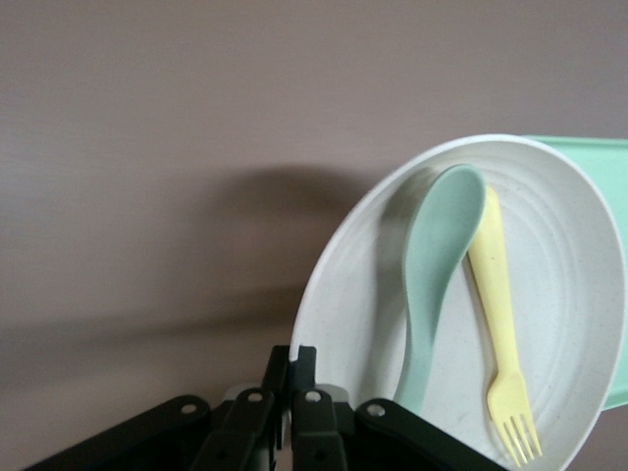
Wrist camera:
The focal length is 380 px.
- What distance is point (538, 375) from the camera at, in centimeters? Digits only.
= 25.1
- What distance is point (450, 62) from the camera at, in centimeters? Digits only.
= 28.5
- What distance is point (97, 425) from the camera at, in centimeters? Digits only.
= 23.3
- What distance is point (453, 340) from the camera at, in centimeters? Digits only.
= 23.2
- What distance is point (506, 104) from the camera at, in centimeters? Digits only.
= 30.8
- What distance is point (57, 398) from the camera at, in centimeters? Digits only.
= 22.3
